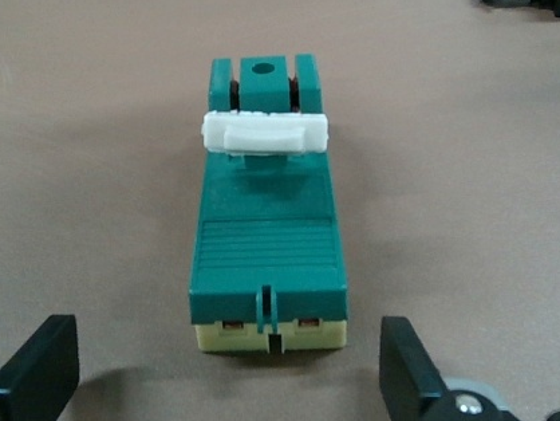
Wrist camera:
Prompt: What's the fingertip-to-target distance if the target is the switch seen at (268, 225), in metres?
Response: Measured from the fingertips, the switch seen at (268, 225) is 0.043 meters away.

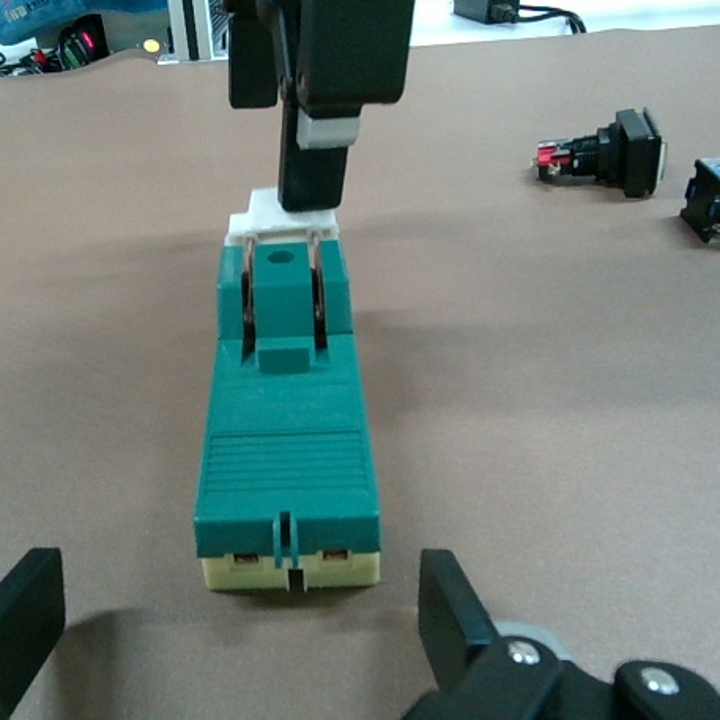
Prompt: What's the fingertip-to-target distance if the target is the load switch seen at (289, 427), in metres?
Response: Measured from the fingertips, the load switch seen at (289, 427) is 0.046 meters away.

